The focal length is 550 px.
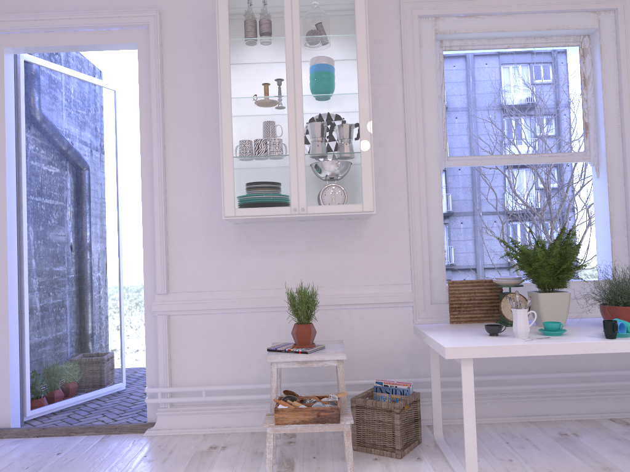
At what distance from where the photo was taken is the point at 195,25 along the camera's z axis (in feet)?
11.0

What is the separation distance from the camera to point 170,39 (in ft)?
11.0

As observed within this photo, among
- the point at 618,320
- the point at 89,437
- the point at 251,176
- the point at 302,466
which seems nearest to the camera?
the point at 618,320

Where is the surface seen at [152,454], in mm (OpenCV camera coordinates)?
(-858, 1158, 2889)

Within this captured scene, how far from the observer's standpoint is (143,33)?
3403mm

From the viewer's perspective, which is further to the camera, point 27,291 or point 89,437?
point 27,291

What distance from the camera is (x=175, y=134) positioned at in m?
3.33

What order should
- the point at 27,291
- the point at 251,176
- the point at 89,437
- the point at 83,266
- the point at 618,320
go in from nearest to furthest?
the point at 618,320 → the point at 251,176 → the point at 89,437 → the point at 27,291 → the point at 83,266

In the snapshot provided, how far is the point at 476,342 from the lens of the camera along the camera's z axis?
93.6 inches

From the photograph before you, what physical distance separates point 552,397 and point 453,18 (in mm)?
2393

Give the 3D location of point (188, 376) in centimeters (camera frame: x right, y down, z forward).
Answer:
(-76, 85, 328)

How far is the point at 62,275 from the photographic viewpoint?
12.5 feet

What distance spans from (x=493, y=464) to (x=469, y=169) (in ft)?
15.2

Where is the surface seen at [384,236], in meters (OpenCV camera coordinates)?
(0.42, 0.01, 3.31)

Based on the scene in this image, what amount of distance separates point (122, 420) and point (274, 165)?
1977 mm

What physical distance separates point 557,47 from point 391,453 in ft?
8.84

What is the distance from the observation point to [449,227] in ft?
21.8

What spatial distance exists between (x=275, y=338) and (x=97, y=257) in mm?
1693

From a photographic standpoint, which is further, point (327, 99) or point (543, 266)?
point (327, 99)

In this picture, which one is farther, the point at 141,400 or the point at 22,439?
the point at 141,400

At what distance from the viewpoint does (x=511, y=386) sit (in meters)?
3.21

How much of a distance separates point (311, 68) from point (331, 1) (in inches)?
15.1

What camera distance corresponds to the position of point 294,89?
2942 mm
